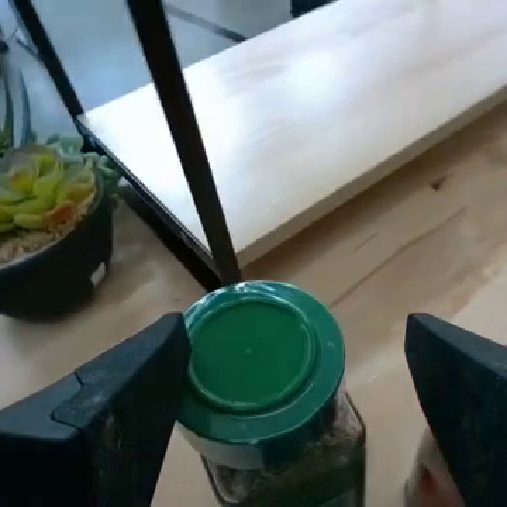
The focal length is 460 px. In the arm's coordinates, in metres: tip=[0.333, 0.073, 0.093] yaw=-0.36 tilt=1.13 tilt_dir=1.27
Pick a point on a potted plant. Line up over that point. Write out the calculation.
Potted plant: pixel (6, 211)
Going straight down, the gripper lands at: (290, 337)
Offset right in the picture: about -0.126 m
Offset up in the picture: about 0.097 m
Picture right, in the arm's axes = (cos(yaw), sin(yaw)) = (cos(-0.36), sin(-0.36)) = (0.936, -0.352)
Picture up, in the arm's axes = (-sin(yaw), cos(yaw)) = (0.352, 0.936)
Move = offset right * picture right + offset up * picture up = -0.126 * (0.936, -0.352) + 0.097 * (0.352, 0.936) = (-0.084, 0.135) m
Target = tip + move = (0.333, 0.073) + (-0.084, 0.135) = (0.249, 0.208) m
Distance to move = sqrt((-0.084)^2 + 0.135^2) = 0.159 m
Lined up before the move (within 0.02 m)? 0.159 >= 0.02, so no
